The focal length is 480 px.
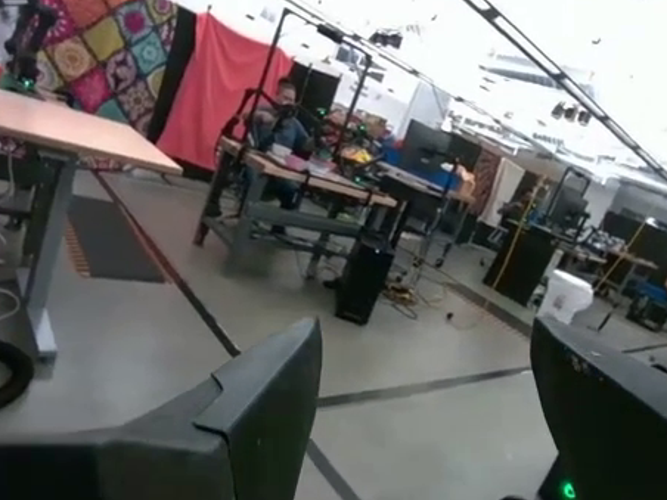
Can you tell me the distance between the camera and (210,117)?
5.339m

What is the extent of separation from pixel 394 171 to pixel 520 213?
1.987 m

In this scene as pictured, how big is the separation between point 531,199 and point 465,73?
5.441 ft

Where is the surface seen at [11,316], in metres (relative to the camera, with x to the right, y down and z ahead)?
(-1.308, 0.273, 2.095)

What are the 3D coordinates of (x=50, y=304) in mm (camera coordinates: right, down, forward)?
(-1313, 257, 2384)

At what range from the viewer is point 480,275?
5.996 meters

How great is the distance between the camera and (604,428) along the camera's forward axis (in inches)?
2.83

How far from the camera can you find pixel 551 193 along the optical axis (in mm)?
5226

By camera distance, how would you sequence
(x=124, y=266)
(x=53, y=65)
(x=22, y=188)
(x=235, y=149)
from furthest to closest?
1. (x=53, y=65)
2. (x=235, y=149)
3. (x=124, y=266)
4. (x=22, y=188)

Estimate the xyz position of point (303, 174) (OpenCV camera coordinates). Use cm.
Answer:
(-20.2, -52.8, 341.9)

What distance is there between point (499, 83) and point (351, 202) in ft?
8.915

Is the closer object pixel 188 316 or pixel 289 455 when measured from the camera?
pixel 289 455

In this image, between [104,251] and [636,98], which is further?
[636,98]

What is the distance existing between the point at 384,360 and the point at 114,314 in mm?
1545

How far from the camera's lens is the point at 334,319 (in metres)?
3.410

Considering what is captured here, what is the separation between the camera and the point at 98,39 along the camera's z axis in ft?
15.376

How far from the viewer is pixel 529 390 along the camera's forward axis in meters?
3.307

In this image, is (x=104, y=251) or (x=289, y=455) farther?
(x=104, y=251)

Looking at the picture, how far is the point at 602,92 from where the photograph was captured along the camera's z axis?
4768 mm

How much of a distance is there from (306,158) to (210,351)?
1.842 m

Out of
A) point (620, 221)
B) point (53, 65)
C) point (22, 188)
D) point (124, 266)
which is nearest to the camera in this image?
point (22, 188)

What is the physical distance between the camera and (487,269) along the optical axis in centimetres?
630.3

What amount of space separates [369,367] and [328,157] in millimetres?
1881
